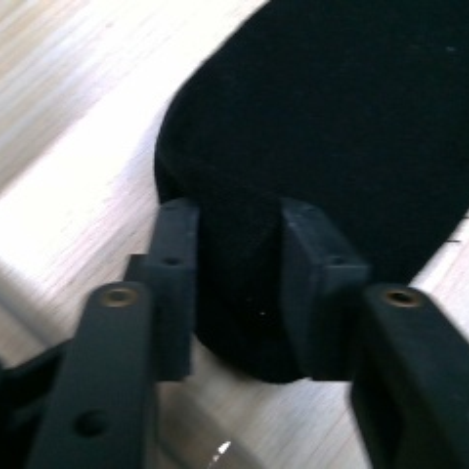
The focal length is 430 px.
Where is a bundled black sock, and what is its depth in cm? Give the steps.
Location: (354, 110)
Edge pixels: (236, 32), (464, 214)
Span in pixels = √((464 - 236)² + (214 - 32)²) = 292 px
Real span ≈ 8.0 cm
Distance = focal length × real span / span in pixels = 430 × 8.0 / 292 = 11.8 cm
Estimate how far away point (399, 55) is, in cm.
12.1
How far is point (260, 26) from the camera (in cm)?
11.8
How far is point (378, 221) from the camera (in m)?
0.108
